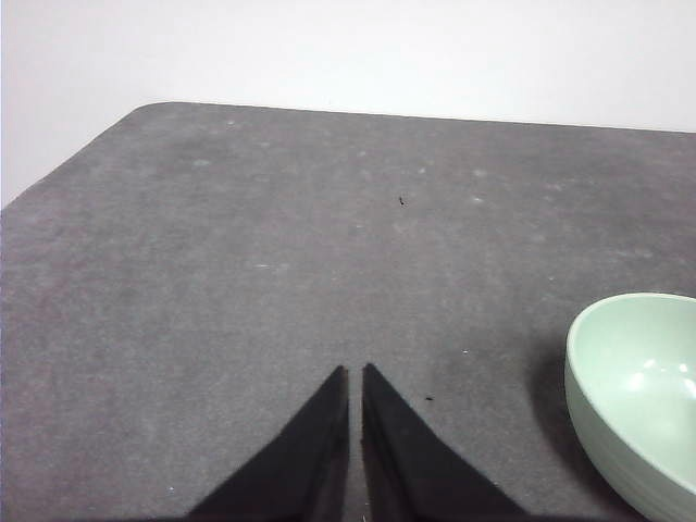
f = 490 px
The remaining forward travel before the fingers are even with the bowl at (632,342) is 14.2 cm.
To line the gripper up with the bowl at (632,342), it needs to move 15.5 cm right.
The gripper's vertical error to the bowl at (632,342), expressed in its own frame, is 7.0 cm down.
